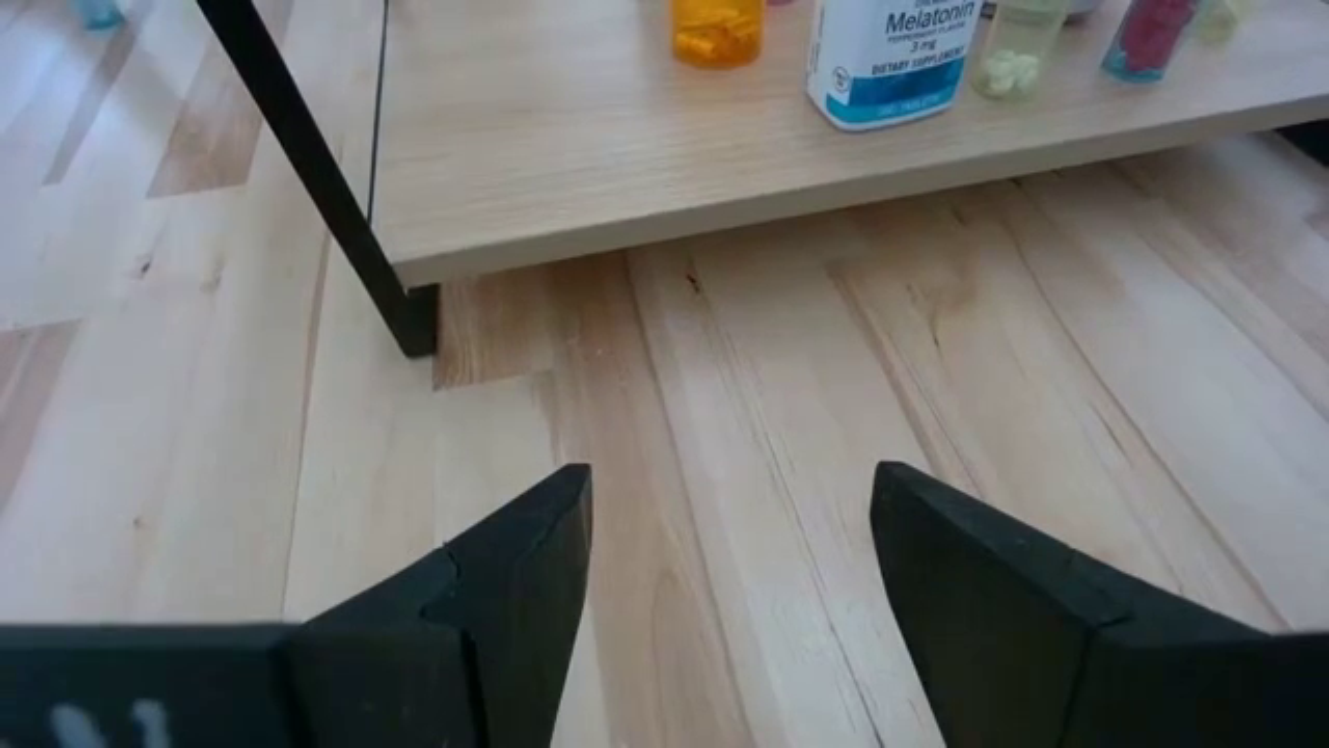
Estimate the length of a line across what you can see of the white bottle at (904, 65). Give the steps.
Actual size ≈ 5.2 cm
Opposite edges: (808, 65), (962, 65)
Apparent size = 962 − 808 = 154 px
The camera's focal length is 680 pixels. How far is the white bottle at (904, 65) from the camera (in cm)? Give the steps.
Depth = focal length × actual size / apparent size = 680 × 5.2 / 154 = 23.0 cm
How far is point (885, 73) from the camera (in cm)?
22.4
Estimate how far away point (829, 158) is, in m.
0.24
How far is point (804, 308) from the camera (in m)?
0.26
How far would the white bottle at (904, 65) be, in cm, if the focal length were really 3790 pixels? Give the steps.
Depth = focal length × actual size / apparent size = 3790 × 5.2 / 154 = 128.0 cm
